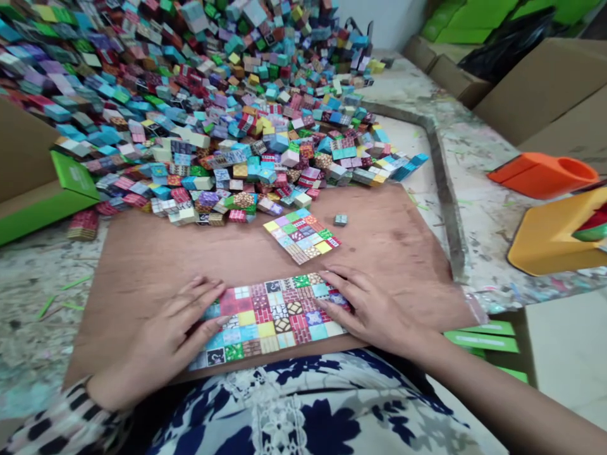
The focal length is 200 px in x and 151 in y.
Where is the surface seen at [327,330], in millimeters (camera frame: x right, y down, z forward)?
(29, 169, 247)

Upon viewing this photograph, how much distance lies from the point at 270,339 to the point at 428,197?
429mm

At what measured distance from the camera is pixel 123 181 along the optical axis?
28.7 cm

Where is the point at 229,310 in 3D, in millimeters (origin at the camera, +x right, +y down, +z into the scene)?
(-93, 138, 246)

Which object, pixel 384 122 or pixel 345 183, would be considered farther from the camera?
pixel 384 122

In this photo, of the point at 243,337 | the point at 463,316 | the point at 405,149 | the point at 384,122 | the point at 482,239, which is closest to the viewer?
the point at 243,337

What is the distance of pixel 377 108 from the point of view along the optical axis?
1.773 ft

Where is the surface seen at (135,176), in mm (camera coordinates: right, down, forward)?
(-277, -111, 322)

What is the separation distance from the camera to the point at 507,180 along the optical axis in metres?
0.447

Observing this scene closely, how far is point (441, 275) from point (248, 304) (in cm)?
30.0

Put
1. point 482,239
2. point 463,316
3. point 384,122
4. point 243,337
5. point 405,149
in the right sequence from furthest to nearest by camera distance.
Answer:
point 384,122, point 405,149, point 482,239, point 463,316, point 243,337

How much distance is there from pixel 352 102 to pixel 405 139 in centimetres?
20.4

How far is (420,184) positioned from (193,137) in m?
0.435

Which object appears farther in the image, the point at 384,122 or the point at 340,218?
the point at 384,122

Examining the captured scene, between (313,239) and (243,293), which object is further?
(313,239)

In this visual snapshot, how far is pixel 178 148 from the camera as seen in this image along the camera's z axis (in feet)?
0.935

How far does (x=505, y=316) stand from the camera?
62.5 cm

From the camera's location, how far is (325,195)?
384mm

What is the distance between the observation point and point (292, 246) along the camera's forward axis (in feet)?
0.991

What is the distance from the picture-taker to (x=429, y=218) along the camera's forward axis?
392 mm

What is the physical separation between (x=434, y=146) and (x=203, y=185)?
517mm

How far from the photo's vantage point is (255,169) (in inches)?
11.94

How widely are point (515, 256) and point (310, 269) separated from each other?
0.356 metres
